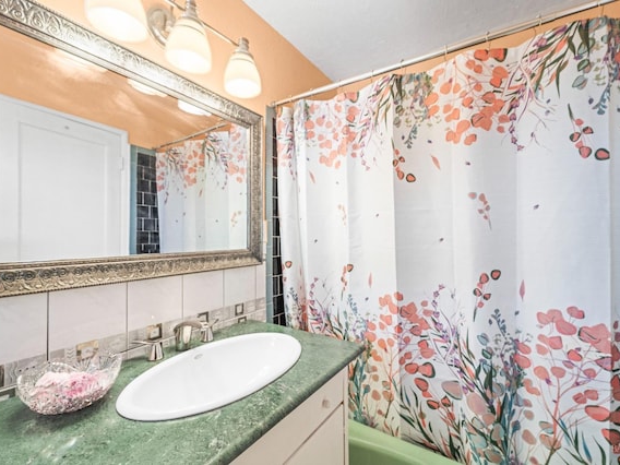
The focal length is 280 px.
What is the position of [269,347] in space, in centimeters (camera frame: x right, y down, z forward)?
(-16, 44, 106)

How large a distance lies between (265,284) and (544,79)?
4.58ft

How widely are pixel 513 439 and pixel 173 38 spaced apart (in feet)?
6.08

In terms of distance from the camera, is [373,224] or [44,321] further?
[373,224]

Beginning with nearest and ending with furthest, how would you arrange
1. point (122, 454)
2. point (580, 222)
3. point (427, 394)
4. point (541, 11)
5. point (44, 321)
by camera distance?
point (122, 454)
point (44, 321)
point (580, 222)
point (427, 394)
point (541, 11)

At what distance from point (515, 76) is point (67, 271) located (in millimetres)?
1596

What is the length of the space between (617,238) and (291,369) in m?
1.11

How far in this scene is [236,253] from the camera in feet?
4.21

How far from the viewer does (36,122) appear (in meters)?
0.71

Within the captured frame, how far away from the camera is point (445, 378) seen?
3.81 feet

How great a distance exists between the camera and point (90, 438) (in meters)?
0.55

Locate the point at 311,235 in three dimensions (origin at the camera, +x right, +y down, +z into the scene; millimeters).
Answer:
(6, 14, 1454)

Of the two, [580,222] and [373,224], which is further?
[373,224]

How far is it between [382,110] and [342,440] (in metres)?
1.31

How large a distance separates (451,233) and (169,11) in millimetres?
1371

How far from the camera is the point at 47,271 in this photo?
71 cm

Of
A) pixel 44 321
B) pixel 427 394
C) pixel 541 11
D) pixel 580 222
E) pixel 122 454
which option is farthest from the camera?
pixel 541 11

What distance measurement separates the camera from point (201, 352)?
96 cm

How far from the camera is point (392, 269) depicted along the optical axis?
1226 mm

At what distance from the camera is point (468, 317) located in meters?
1.09

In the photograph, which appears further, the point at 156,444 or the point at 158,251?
the point at 158,251

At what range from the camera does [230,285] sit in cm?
126

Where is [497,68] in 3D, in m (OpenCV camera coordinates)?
(0.69, -0.61, 1.06)
